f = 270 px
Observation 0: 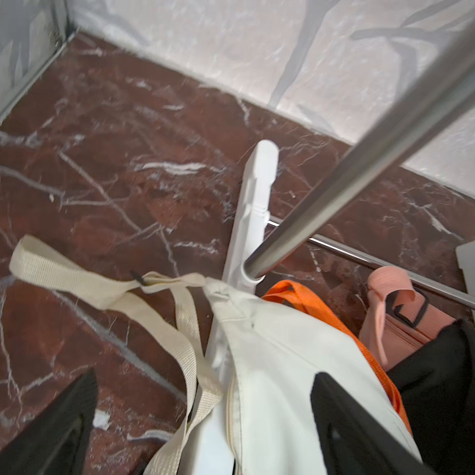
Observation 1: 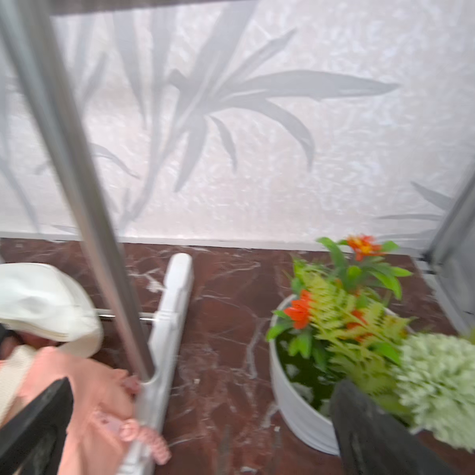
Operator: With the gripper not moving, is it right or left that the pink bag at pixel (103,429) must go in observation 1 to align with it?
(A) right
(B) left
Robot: A
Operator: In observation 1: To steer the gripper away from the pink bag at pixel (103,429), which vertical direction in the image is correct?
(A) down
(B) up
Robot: B
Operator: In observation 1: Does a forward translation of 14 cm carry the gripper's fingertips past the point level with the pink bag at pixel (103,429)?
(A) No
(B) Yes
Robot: B
